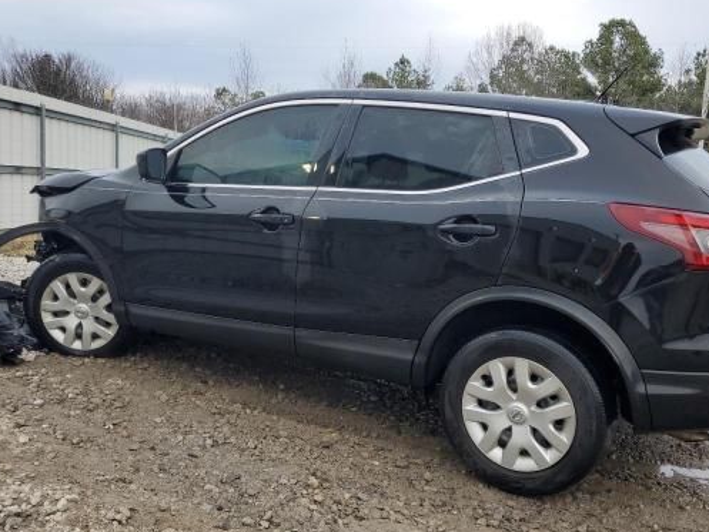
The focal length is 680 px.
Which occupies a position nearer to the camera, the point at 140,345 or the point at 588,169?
the point at 588,169

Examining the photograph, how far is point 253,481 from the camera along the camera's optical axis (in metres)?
3.23

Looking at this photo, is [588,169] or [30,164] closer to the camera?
[588,169]

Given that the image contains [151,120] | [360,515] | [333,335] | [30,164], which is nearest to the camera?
[360,515]

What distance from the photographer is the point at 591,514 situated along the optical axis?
313 centimetres

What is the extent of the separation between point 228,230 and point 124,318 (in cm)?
104

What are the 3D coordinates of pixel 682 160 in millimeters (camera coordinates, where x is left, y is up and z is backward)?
(-1503, 483, -3104)

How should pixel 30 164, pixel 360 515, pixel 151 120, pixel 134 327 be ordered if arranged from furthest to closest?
pixel 151 120
pixel 30 164
pixel 134 327
pixel 360 515

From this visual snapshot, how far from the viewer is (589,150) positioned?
3.14m

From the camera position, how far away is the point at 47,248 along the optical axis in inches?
187

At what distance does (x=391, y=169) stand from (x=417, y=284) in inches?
25.2

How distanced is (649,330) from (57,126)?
548 inches

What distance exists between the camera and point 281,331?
378 cm

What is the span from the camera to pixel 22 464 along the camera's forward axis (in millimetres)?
3171

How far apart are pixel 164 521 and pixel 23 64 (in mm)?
39583

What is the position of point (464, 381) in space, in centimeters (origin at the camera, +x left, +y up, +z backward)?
(-53, -56, -327)

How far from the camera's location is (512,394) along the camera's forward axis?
317 centimetres

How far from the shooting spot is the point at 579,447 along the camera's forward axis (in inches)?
119

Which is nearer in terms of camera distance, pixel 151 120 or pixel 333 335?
pixel 333 335

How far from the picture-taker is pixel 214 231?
3.95 meters

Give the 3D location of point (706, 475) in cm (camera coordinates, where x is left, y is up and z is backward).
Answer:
(-190, -113, -363)

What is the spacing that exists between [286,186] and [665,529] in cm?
255

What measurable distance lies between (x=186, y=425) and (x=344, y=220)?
1.45m
